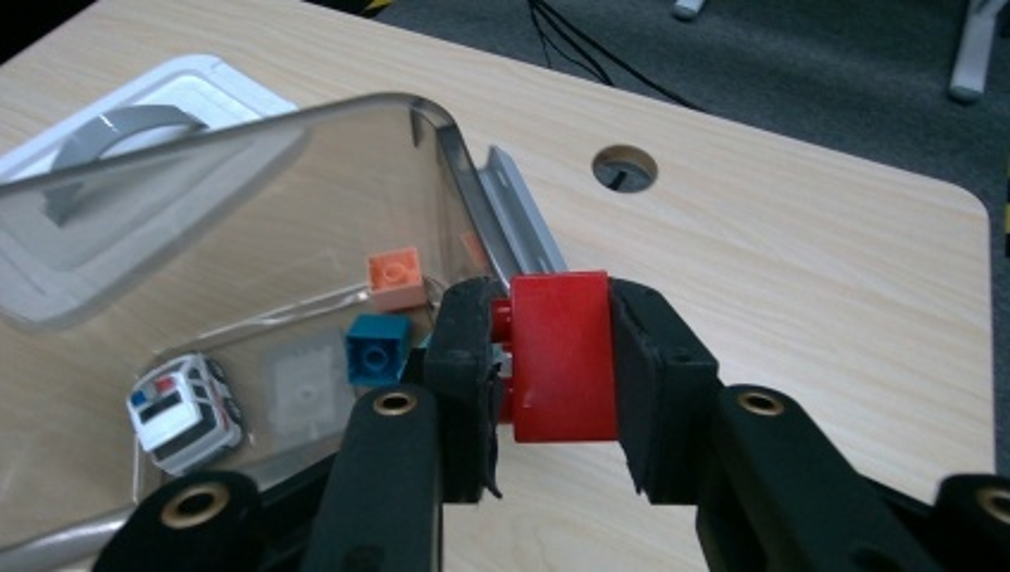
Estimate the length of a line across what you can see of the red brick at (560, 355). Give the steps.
True span ≈ 3.3 cm
Edge pixels: (557, 275), (565, 442)
Span in pixels = √((565 − 557)² + (442 − 275)²) = 167 px
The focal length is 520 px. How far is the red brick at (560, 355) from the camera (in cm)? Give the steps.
Depth = focal length × true span / span in pixels = 520 × 3.3 / 167 = 10.3 cm
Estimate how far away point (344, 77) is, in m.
0.449
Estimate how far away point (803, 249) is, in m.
0.352
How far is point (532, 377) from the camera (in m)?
0.100
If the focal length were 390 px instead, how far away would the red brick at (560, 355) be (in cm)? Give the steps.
Depth = focal length × true span / span in pixels = 390 × 3.3 / 167 = 7.7 cm
